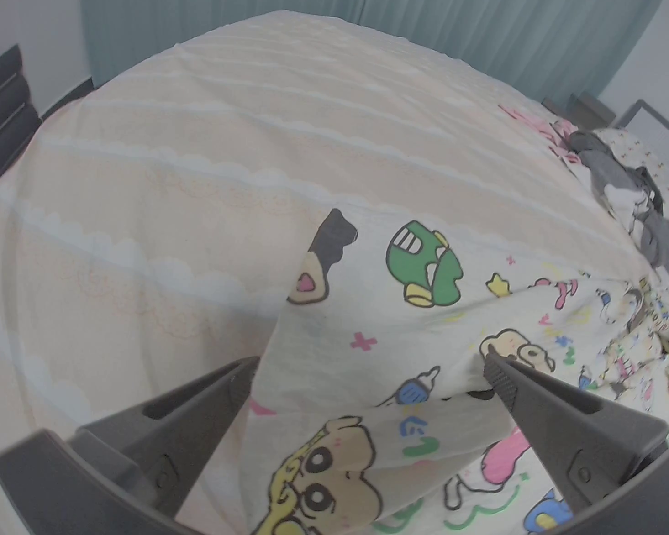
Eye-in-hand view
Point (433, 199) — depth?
16.6 cm
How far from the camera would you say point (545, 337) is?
9.1 cm
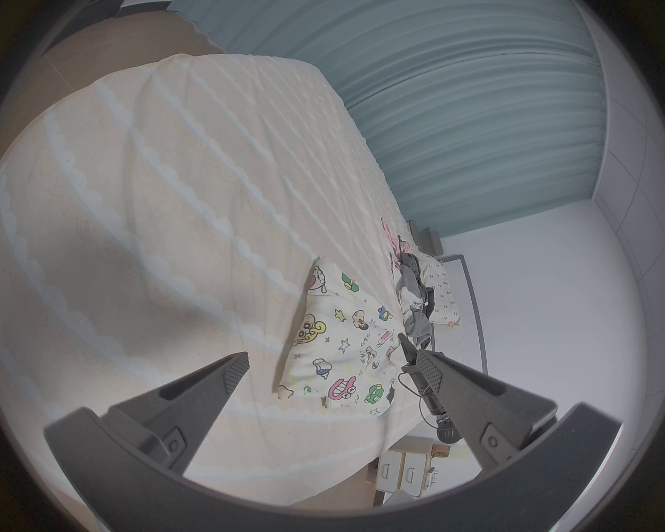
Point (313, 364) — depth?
20.4 cm
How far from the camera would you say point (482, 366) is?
103.5 cm
